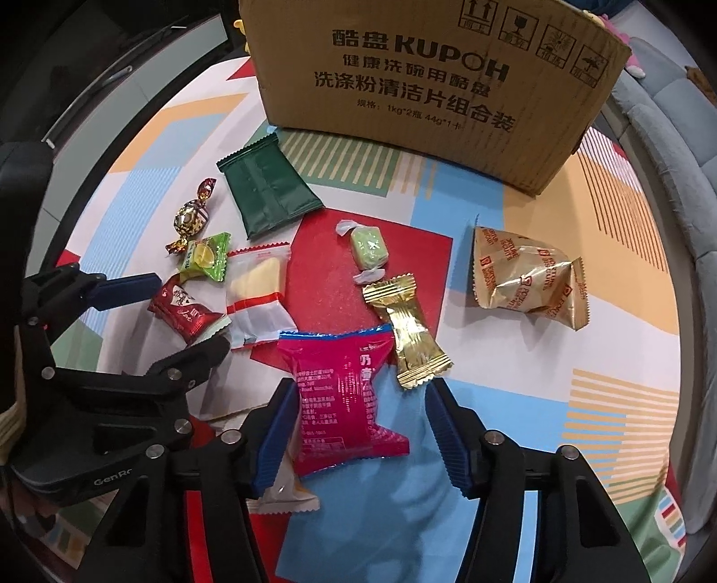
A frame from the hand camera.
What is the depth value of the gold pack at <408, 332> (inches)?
6 inches
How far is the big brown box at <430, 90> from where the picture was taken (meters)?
0.12 meters
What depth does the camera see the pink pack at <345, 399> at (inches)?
4 inches
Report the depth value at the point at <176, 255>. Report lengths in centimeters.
17 centimeters
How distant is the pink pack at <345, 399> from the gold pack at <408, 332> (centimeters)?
5 centimeters
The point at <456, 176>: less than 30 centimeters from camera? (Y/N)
Y
